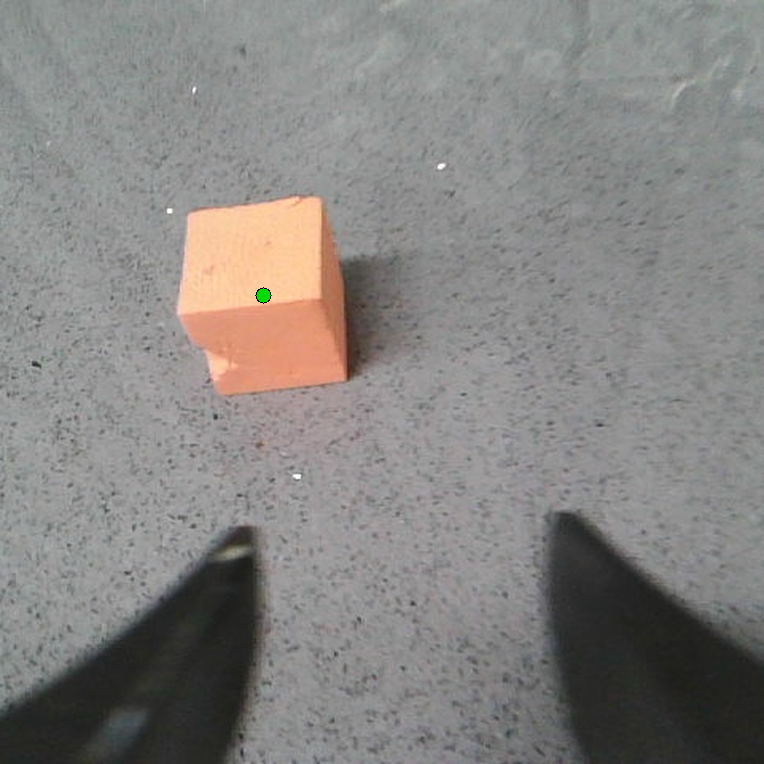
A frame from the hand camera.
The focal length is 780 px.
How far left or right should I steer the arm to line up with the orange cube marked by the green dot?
5.9 cm to the left

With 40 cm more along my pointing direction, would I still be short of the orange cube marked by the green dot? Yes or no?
No

